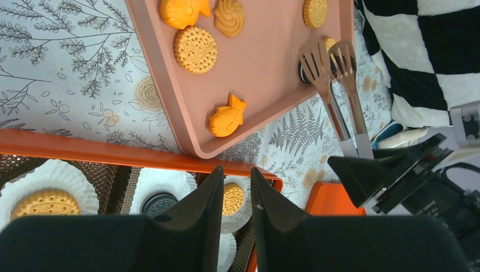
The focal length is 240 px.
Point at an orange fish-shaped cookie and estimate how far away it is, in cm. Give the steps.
Position in the image: (227, 118)
Endpoints: (218, 107), (237, 126)
Apparent size = √((237 - 218)² + (126 - 107)²) = 27 px
Actual size ≈ 3.3 cm
Depth = focal length × actual size / apparent size = 240 × 3.3 / 27 = 29.3 cm
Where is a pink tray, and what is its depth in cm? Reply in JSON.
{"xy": [252, 73], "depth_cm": 32.6}
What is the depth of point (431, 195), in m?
0.258
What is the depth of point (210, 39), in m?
0.264
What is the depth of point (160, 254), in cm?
4.3
